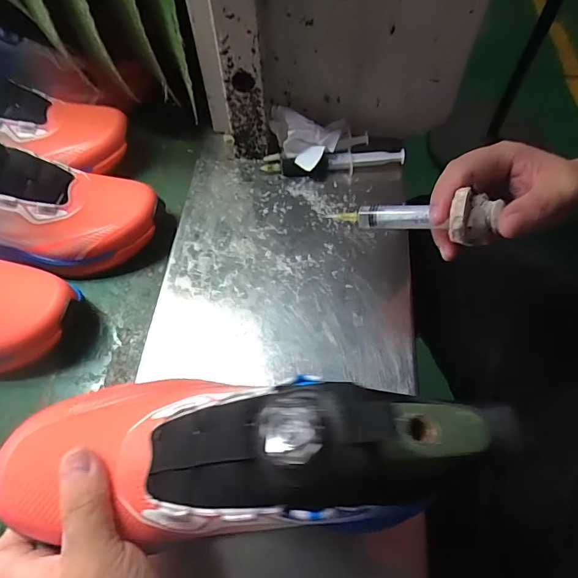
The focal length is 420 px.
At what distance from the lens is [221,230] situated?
1.451 ft

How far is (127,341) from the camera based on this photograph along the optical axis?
1.354 ft

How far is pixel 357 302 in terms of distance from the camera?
0.396 meters

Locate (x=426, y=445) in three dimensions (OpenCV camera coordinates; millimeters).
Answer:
(67, 76, 205)

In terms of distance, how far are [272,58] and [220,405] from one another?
364 millimetres

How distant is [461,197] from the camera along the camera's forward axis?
0.274 meters

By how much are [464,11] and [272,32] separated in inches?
7.01

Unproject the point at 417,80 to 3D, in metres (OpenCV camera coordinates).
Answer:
(0.137, -0.223, 0.454)

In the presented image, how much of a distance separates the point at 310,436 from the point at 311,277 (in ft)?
0.809

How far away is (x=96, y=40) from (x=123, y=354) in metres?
0.323

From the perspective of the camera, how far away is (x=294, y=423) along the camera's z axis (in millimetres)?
180

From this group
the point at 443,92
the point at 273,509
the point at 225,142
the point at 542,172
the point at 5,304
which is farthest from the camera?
the point at 225,142

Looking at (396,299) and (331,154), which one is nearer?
(396,299)

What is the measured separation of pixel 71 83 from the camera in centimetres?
54.5

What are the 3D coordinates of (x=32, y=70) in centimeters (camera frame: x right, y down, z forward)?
(-32.2, -27.5, 53.2)

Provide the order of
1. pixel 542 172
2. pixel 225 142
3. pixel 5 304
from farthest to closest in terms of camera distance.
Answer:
pixel 225 142
pixel 5 304
pixel 542 172

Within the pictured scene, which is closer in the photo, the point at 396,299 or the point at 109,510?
the point at 109,510

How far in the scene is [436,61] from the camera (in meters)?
0.431

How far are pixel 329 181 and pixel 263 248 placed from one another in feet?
0.399

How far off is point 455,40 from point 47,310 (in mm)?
458

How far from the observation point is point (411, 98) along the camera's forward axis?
0.473m

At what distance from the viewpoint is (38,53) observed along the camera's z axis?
1.694ft

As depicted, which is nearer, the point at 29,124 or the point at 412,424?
the point at 412,424
